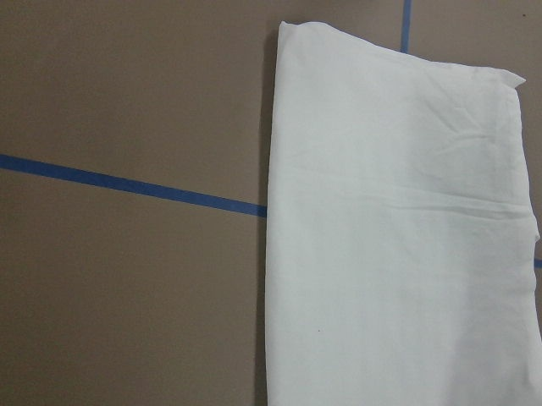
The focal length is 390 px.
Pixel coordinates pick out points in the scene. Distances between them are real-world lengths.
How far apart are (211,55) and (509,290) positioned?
0.40 metres

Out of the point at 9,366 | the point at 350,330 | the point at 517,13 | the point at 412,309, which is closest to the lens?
the point at 9,366

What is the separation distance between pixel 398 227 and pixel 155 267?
0.23 meters

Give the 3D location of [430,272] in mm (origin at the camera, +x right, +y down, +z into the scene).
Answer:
(161, 68, 399)

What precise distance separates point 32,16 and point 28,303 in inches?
8.41

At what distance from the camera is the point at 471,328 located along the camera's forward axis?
16.14 inches

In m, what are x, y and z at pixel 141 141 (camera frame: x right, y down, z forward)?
(-0.104, -0.051, 0.315)

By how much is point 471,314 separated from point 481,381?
7.0cm

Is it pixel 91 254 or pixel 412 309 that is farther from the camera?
pixel 412 309

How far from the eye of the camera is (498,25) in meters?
0.48

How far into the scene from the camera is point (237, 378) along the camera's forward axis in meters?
0.32

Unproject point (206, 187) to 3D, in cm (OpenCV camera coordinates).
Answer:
(-5.4, -1.5, 32.9)

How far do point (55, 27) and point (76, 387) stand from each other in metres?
0.27

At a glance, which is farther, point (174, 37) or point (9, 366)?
point (174, 37)

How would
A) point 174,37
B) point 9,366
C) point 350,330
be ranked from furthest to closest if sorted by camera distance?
point 350,330, point 174,37, point 9,366

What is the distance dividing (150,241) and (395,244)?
23.1cm

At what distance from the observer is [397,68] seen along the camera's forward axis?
1.372 feet

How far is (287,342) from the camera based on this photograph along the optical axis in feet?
1.09

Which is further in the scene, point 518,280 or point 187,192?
point 518,280

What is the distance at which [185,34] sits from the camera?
338 mm

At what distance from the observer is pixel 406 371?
1.233ft

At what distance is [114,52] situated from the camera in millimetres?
316

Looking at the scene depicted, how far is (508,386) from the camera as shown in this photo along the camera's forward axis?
0.42 meters
